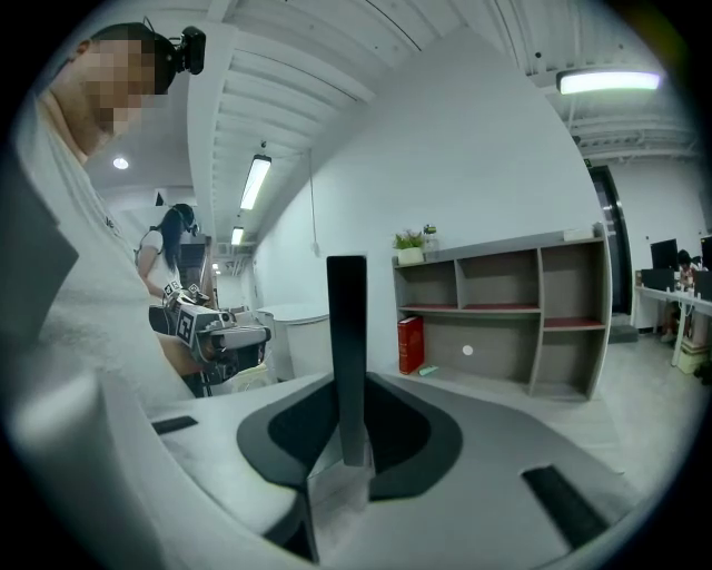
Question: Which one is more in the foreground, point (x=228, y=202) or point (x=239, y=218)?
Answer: Pretty sure it's point (x=228, y=202).

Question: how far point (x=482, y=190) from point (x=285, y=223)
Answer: I'd say 7.3 ft.

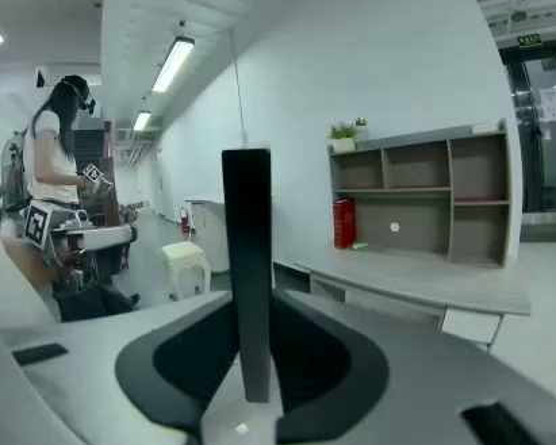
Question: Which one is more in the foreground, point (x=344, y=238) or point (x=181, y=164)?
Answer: Pretty sure it's point (x=344, y=238).

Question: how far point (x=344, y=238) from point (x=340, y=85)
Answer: I'd say 3.0 ft.

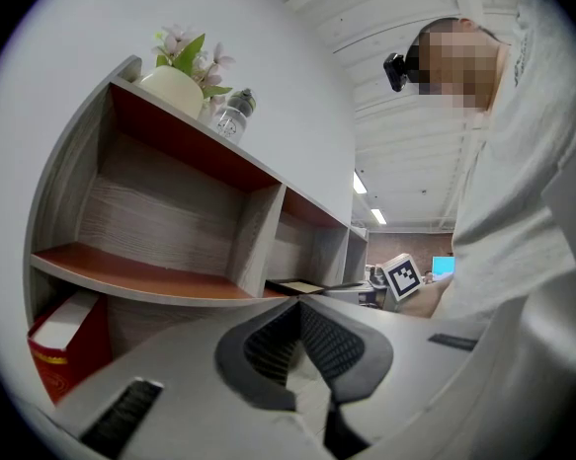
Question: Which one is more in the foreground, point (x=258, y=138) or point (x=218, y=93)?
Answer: Pretty sure it's point (x=218, y=93).

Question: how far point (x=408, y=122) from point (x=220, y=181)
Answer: I'd say 7.3 ft.

